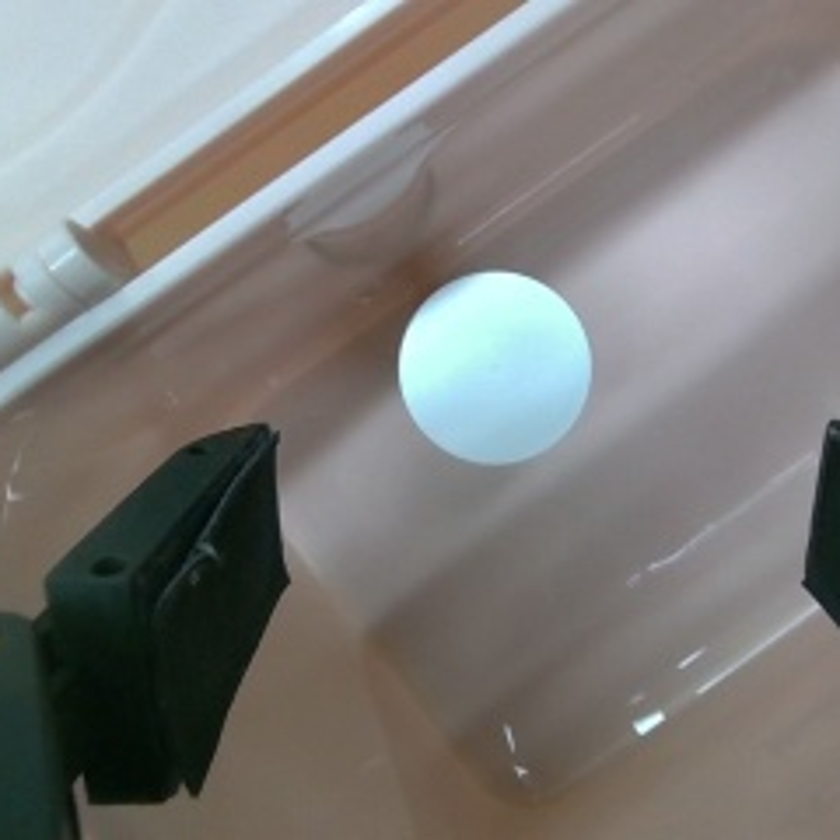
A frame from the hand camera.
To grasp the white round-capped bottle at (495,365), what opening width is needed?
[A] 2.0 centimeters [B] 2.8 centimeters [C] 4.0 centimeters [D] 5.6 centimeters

C

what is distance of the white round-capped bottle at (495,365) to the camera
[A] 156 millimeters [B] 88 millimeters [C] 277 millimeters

A

